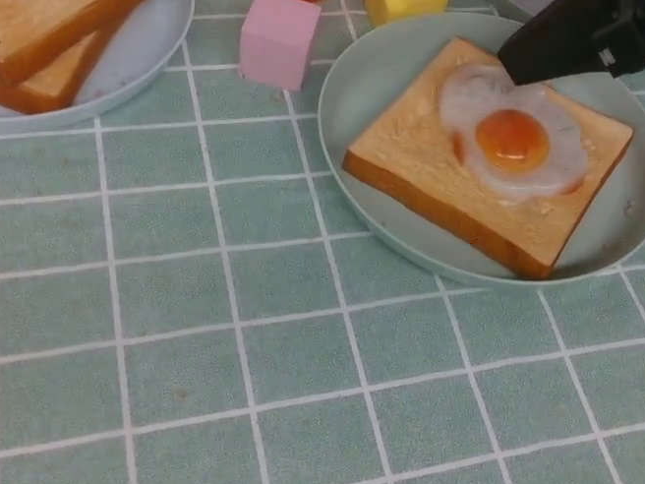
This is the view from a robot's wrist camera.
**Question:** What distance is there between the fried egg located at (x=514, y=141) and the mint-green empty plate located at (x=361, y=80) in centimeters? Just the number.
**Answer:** 10.4

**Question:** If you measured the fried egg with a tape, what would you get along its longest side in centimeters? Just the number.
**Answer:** 8.9

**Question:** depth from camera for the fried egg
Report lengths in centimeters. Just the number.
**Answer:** 44.7

